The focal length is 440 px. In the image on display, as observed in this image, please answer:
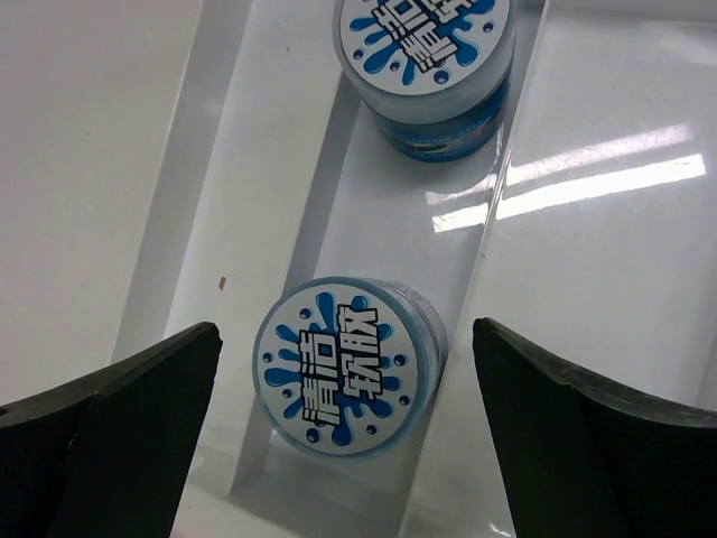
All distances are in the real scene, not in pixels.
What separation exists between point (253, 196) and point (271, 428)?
0.403 ft

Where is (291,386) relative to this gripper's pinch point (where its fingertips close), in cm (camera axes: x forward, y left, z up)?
(0.5, 1.9, -2.0)

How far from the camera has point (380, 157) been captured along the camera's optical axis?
22.2cm

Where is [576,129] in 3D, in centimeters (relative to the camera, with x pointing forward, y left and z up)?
(19.8, -9.7, 6.4)

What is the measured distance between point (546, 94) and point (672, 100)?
0.169ft

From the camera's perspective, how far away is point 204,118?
9.22 inches

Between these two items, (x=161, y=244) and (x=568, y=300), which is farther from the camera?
(x=161, y=244)

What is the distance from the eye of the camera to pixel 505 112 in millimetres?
205

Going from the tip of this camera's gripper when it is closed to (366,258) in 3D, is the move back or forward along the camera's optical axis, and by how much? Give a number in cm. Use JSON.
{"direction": "forward", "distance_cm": 7.2}

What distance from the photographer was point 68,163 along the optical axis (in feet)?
0.912

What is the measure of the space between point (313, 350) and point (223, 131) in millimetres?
152

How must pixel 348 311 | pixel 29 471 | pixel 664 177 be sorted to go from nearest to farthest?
pixel 29 471 < pixel 348 311 < pixel 664 177

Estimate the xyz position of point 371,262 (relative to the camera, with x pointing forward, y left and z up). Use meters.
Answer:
(0.220, -0.005, 0.005)

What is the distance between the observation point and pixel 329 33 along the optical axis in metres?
0.233

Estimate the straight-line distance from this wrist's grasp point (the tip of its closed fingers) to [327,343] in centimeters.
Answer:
0.8

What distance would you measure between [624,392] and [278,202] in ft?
0.619

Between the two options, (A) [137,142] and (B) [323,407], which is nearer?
(B) [323,407]

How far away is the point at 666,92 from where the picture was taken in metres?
0.189

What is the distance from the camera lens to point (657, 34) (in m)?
0.191

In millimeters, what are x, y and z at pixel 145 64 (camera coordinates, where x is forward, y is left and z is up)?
(268, 132, 127)

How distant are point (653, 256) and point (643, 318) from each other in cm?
2.7

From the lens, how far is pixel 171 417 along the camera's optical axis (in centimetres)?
11.2

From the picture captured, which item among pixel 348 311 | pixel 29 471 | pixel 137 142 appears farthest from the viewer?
pixel 137 142

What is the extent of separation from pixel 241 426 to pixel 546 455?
181 mm

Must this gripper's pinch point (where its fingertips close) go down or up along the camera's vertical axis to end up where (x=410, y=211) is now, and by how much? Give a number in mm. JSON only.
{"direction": "up", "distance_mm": 49}

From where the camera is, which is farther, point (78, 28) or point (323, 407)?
point (78, 28)

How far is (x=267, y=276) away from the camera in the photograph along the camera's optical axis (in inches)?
9.26
